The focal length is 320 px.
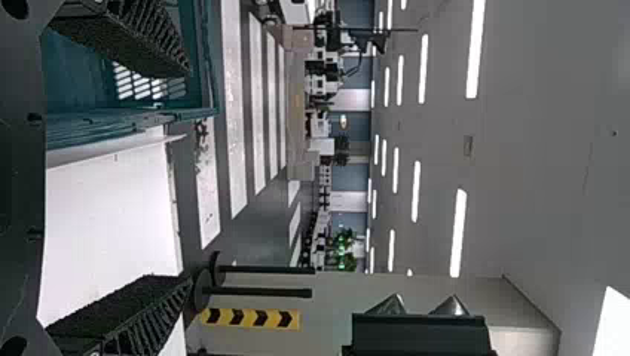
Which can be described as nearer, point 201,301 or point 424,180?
point 201,301

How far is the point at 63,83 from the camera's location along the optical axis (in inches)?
15.05

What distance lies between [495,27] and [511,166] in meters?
1.52

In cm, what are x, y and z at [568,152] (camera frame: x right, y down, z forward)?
(179.7, -17.4, 226.6)

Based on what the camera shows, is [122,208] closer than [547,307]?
Yes

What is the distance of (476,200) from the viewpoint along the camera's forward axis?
3.74 meters

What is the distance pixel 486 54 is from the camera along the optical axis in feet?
11.61

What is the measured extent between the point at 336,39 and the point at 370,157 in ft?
15.07

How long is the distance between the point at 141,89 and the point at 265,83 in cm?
432.2

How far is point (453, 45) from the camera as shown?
4.57m

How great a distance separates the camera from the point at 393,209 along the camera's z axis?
28.815 feet

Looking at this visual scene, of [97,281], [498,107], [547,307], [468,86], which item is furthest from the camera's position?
[468,86]

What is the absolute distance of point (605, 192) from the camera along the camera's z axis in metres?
1.95

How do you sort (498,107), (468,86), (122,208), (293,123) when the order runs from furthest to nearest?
(293,123) → (468,86) → (498,107) → (122,208)

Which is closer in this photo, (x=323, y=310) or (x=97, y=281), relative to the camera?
(x=97, y=281)

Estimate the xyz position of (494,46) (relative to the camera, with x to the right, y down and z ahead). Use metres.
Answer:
(1.883, -1.372, 3.366)

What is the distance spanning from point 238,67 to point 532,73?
2.77 m

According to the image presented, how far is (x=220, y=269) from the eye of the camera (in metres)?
2.85

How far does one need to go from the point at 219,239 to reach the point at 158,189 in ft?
8.16

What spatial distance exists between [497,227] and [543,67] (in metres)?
1.55

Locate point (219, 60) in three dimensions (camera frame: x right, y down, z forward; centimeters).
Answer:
(-85.2, -103.7, 285.1)

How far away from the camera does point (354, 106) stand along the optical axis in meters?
12.04

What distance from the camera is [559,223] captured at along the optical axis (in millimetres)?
2342
